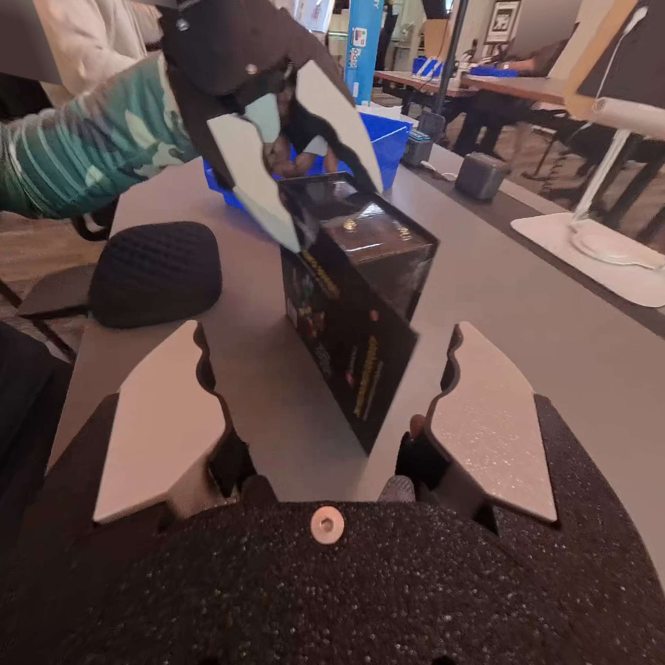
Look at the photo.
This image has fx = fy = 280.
Please estimate how far point 491,515 lies from point 567,202. (Unit: cm) Leave out the unit. 285.2
Give the depth of point 491,515 relative to the camera. (Unit: cm) Leave out the unit. 5.6
What's the front-to-back distance from point 321,417 to point 530,174, relative to the camera (cm)? Leave out the unit. 263.5
How far does the camera sit from point 309,5 (cm)? Leave out the unit. 93.2
